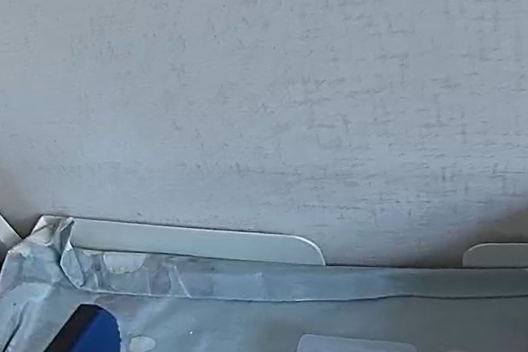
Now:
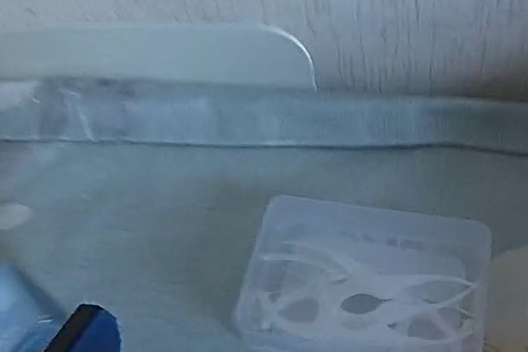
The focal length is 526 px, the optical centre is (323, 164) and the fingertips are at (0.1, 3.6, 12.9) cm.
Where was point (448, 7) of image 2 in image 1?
[392, 223]
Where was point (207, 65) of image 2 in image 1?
[257, 252]
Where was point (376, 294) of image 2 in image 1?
out of view
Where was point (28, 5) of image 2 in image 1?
[137, 211]
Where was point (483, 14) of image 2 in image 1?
[412, 226]
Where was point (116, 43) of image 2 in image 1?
[198, 237]
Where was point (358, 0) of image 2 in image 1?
[342, 221]
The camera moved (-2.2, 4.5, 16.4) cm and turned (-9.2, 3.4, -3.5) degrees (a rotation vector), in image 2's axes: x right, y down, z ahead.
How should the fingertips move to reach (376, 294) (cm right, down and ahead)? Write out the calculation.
In image 1: out of view, so can't triangulate
Depth ~ 18.2 cm
Right of the camera = (x - centre x) * depth / focal length = (376 - 323) * 18.2 / 526 = 1.8 cm
Down from the camera = (y - centre y) * depth / focal length = (294 - 164) * 18.2 / 526 = 4.5 cm
Offset = (right, down, depth) - fingertips = (1.8, 4.5, 18.2) - (0.1, 3.6, 12.9) = (1.7, 0.9, 5.3) cm
Would closing now pinch that exact spot? no
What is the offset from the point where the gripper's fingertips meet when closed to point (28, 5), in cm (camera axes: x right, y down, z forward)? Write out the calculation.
In image 1: (137, 211)
Lens distortion: too large to triangulate
Depth ~ 22.6 cm
Right of the camera ~ -14.8 cm
Down from the camera ~ -8.0 cm
Offset = (right, down, depth) - fingertips = (-14.8, -8.0, 22.6) - (0.1, 3.6, 12.9) = (-14.9, -11.6, 9.7) cm
Would closing now pinch that exact spot? no
